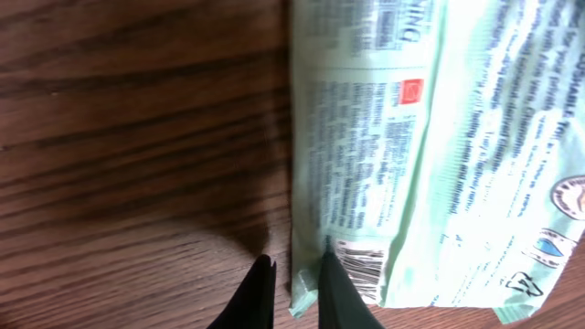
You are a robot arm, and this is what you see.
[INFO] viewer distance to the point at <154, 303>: 3.9in
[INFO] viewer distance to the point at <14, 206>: 3.0in
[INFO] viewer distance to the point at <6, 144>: 2.7in
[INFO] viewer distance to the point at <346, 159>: 3.2in
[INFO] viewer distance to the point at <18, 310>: 3.5in
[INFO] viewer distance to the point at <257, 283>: 2.9in
